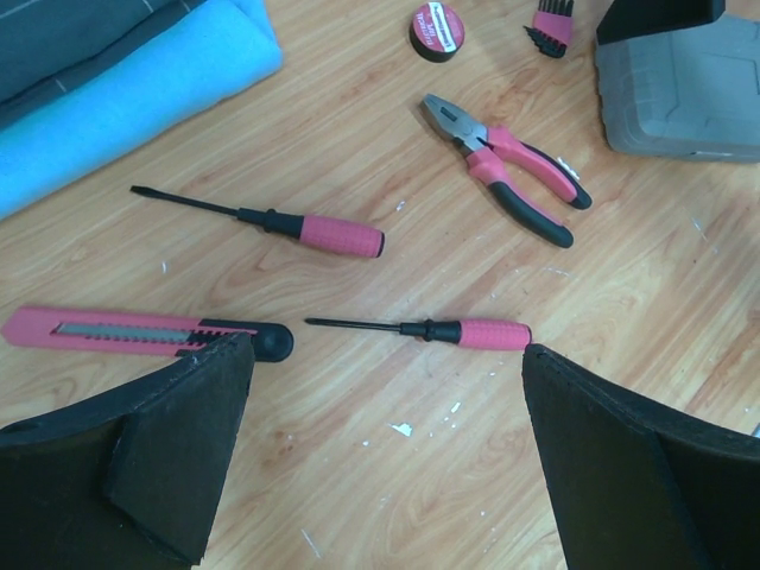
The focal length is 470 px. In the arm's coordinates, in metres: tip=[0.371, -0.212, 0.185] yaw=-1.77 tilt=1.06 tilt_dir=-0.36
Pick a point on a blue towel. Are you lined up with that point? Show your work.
Blue towel: at (220, 50)
Where the gripper would land if lowered vertically: (319, 355)
Error right in the picture ≈ -0.075 m
Error up in the picture ≈ 0.186 m
Picture right, in the arm's axes = (cos(yaw), sin(yaw)) = (cos(-1.77), sin(-1.77)) = (-0.198, -0.980)
Picture up, in the arm's axes = (-sin(yaw), cos(yaw)) = (0.980, -0.198)
Move = error right × picture right + error up × picture up = -0.075 × (-0.198, -0.980) + 0.186 × (0.980, -0.198) = (0.197, 0.037) m
Target = tip + move = (0.371, -0.212) + (0.197, 0.037) = (0.568, -0.175) m
Distance to move = √(0.197² + 0.037²) = 0.200 m
Lined up (within 0.02 m)? 0.200 ≥ 0.02, so no
